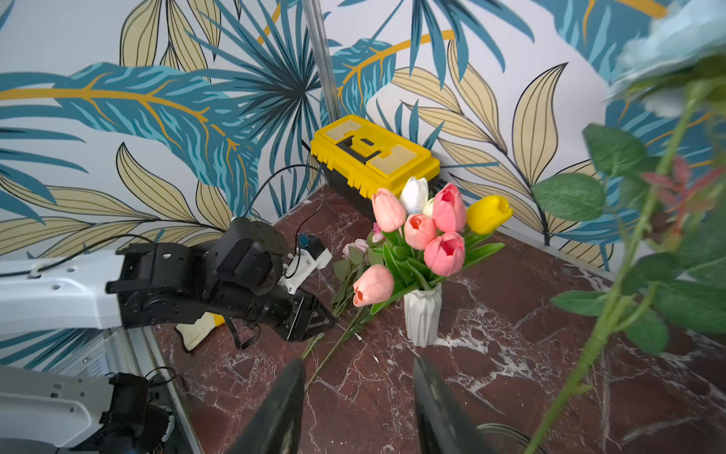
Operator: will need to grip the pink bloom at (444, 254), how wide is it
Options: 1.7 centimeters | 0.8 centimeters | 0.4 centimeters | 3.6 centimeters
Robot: 3.6 centimeters
